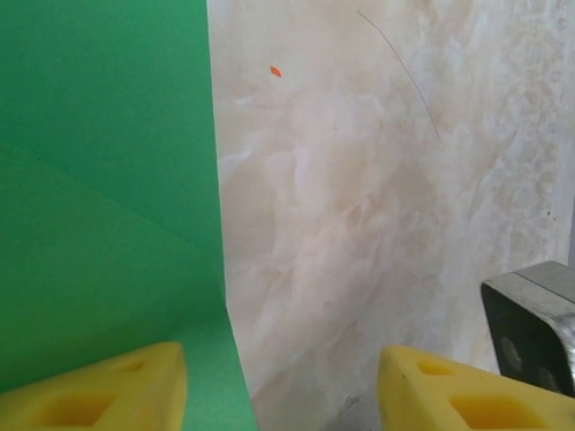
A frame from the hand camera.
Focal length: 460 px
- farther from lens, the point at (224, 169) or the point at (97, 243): the point at (224, 169)
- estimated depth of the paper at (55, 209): 7.2cm
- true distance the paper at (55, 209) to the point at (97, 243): 1.0cm
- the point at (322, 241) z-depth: 13.8cm
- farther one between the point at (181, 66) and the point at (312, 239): the point at (312, 239)
